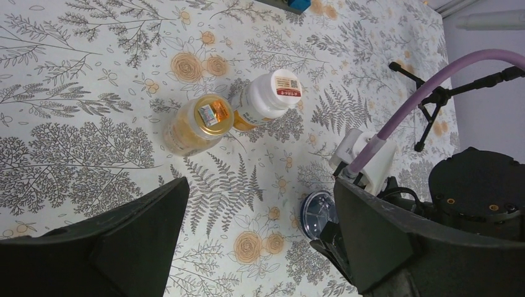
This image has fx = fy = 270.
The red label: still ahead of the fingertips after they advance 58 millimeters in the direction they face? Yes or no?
Yes
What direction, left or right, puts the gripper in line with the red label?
Right
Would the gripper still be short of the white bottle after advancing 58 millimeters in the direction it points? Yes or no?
Yes
